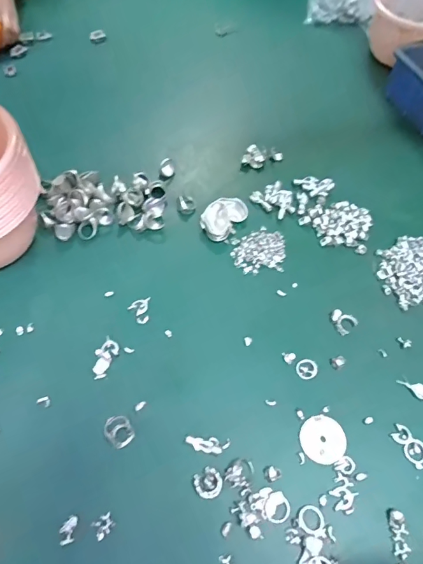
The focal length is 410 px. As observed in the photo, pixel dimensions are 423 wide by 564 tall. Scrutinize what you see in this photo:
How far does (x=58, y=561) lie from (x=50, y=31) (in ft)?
2.495

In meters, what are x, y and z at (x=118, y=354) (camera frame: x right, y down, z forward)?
(-0.096, 0.075, 0.427)

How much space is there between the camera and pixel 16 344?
0.430 meters

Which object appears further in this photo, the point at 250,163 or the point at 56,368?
the point at 250,163

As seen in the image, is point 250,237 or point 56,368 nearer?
point 56,368

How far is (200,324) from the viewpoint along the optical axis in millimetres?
452

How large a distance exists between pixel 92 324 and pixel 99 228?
126 mm

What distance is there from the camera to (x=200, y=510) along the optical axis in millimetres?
356

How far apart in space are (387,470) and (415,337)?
0.476 ft

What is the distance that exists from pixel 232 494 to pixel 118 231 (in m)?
0.315

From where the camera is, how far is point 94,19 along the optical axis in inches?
28.63

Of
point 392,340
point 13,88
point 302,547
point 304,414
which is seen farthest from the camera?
point 13,88

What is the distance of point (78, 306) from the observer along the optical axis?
1.495ft

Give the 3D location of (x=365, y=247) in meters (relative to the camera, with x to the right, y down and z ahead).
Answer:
(0.189, -0.042, 0.510)

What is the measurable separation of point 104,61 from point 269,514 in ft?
2.284

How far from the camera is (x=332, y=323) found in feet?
1.501

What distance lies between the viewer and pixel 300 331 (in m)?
0.452

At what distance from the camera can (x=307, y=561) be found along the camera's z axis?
342mm

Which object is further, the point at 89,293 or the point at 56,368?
the point at 89,293

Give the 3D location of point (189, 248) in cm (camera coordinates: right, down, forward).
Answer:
(-2.7, -4.0, 50.1)

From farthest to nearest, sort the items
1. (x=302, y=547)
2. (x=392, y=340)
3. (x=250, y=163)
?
(x=250, y=163) > (x=392, y=340) > (x=302, y=547)

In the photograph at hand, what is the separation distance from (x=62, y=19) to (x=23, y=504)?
0.753 m

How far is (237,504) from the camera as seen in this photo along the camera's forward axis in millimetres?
361
